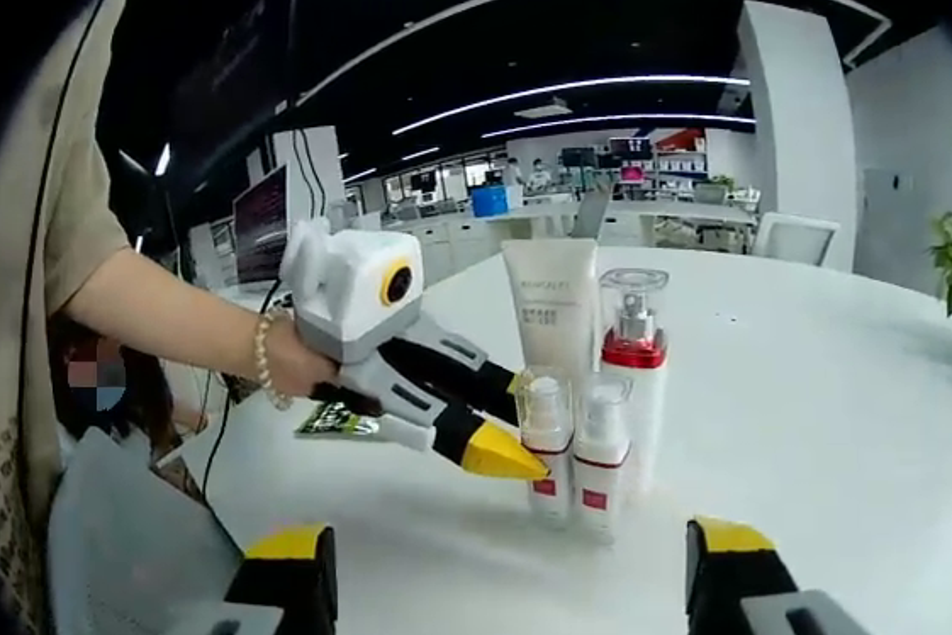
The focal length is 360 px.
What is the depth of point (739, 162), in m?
3.881
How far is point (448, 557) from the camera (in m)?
0.226
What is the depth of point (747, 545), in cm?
7.4
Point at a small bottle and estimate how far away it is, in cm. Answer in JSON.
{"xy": [603, 440], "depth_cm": 17.5}
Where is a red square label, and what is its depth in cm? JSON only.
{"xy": [594, 500], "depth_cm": 19.4}
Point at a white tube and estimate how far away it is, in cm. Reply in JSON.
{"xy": [550, 270], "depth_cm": 20.1}
